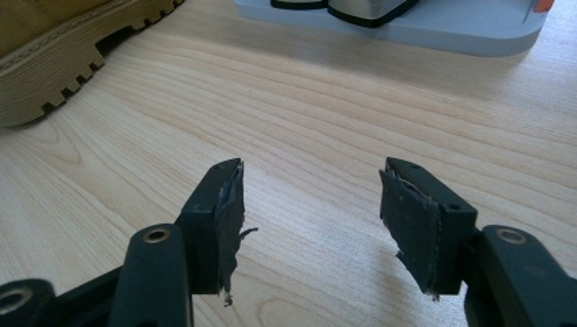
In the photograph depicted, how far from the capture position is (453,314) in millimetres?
110

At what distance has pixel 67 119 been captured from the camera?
0.24 m

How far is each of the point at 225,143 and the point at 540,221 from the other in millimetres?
162

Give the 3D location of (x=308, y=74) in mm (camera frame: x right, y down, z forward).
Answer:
(15, -63, 207)

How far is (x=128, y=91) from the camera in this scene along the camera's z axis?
244mm

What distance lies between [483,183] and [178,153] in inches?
6.72

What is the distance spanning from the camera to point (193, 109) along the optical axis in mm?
212

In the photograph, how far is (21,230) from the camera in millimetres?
182

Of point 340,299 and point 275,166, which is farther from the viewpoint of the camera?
point 275,166

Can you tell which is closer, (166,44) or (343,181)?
(343,181)

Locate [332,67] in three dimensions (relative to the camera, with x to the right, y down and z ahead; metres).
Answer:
(0.032, -0.067, 0.206)

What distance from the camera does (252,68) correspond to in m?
0.23

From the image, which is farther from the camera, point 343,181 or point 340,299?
point 343,181

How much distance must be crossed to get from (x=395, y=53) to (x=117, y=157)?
20.2 cm

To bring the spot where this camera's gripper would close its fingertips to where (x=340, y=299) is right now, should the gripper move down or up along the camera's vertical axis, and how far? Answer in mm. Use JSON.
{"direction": "down", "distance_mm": 48}

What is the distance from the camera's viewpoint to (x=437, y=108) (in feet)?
0.54

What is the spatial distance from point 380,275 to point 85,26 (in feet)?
1.01

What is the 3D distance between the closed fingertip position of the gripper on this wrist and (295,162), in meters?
0.05

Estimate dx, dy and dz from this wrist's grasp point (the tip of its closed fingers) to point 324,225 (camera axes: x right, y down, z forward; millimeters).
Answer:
(9, 21, 29)

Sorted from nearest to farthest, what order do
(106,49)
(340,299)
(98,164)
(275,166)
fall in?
(340,299) → (275,166) → (98,164) → (106,49)

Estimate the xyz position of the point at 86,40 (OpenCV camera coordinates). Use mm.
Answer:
(-180, -111, 262)

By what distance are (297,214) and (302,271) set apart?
2.8 cm

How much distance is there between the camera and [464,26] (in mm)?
184

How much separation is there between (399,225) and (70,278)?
168mm

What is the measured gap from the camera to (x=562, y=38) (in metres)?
0.17

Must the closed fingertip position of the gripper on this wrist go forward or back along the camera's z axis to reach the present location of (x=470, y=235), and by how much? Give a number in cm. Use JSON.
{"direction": "back", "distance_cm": 4.2}

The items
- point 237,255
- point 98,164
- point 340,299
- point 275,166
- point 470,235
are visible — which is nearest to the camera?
point 470,235
